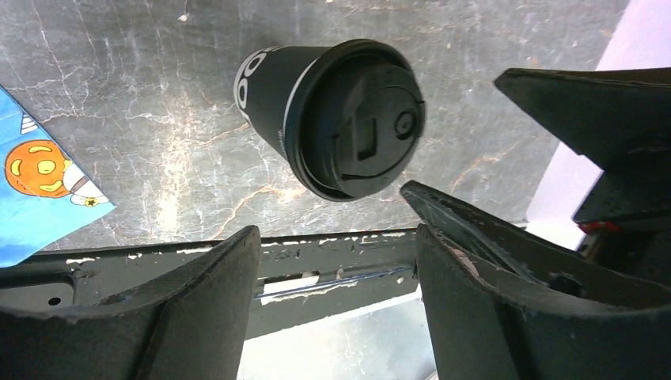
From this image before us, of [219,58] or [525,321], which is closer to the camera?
[525,321]

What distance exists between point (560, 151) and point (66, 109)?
0.808 meters

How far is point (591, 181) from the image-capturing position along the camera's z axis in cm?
68.5

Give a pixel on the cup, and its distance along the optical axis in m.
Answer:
(340,119), 0.157 m

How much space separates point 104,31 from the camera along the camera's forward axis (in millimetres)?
188

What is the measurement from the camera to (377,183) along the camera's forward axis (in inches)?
7.66

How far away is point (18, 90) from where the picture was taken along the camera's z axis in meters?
0.178

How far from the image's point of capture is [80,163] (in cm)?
20.7

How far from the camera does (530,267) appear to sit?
11.7 cm

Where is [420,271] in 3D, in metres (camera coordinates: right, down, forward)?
(0.033, 0.034, 0.143)

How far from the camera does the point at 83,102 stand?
0.642ft

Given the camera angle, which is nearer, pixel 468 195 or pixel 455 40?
pixel 455 40

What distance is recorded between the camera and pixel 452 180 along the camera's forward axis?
0.487m

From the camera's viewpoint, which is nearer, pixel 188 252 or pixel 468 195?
pixel 188 252

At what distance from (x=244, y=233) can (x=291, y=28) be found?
0.181m

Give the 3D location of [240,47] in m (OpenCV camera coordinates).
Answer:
(-0.070, -0.100, 0.237)

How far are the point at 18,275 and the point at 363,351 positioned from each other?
17.45 inches

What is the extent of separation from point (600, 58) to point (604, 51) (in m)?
0.016
